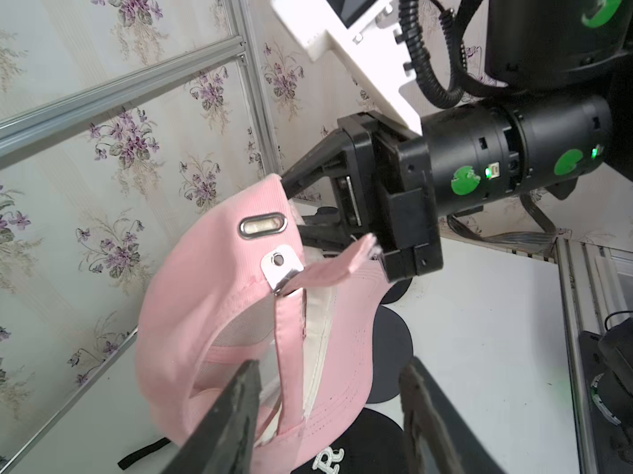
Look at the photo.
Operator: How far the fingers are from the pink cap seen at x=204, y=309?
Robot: 75 millimeters
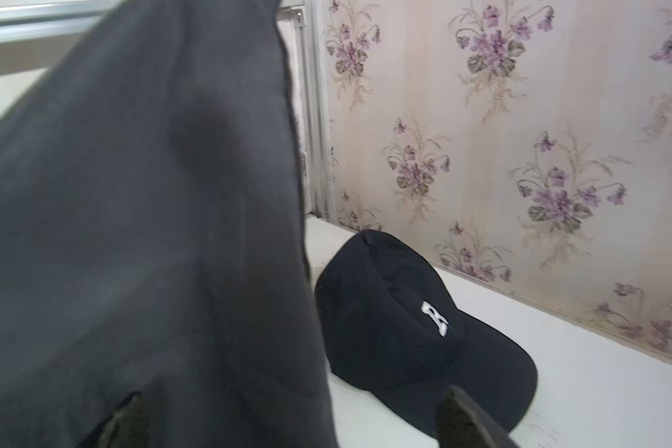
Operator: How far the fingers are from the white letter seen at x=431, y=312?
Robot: 332 millimeters
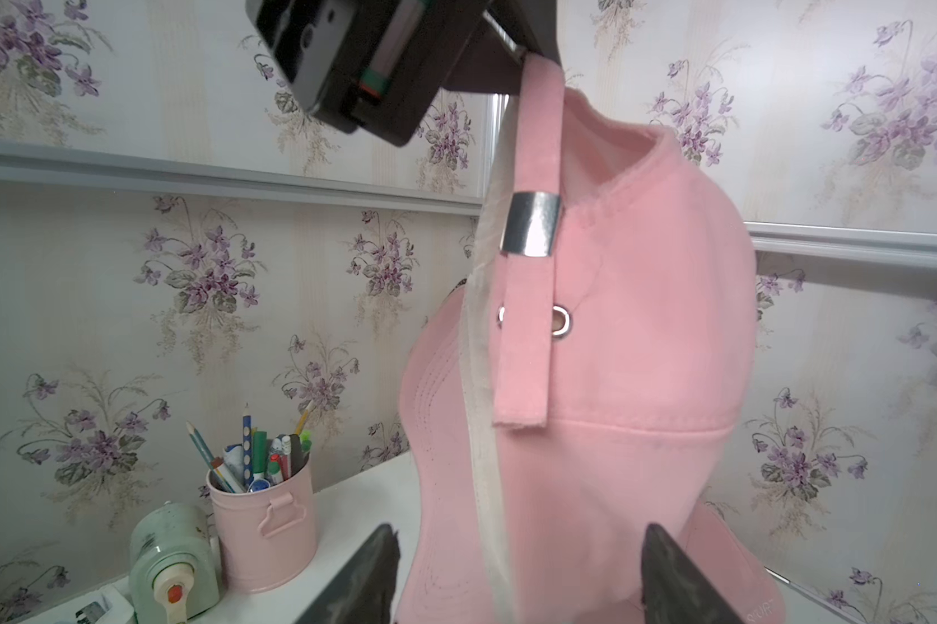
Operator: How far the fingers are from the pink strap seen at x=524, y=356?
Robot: 51 millimeters
